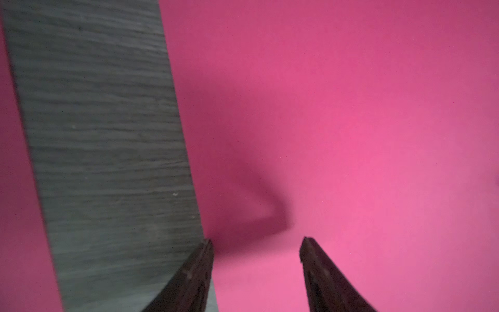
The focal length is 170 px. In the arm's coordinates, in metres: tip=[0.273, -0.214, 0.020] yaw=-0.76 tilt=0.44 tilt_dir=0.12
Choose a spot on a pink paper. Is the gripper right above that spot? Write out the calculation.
Pink paper: pixel (338, 101)
Spot straight below the gripper: (250, 241)
Error right in the image ~ 0.051 m
Error up in the image ~ 0.075 m
Image right, in the arm's axes = (cos(yaw), sin(yaw)) = (cos(-0.76), sin(-0.76)) = (0.725, -0.689)
Image up, in the arm's axes = (-sin(yaw), cos(yaw)) = (0.689, 0.725)
Move = error right * image right + error up * image up = 0.051 * (0.725, -0.689) + 0.075 * (0.689, 0.725) = (0.089, 0.019) m
Goal = tip + move = (0.273, -0.214) + (0.089, 0.019) = (0.362, -0.195) m
Length of the move = sqrt(0.089**2 + 0.019**2) = 0.091 m
Lined up (within 0.02 m)? 0.091 >= 0.02, so no
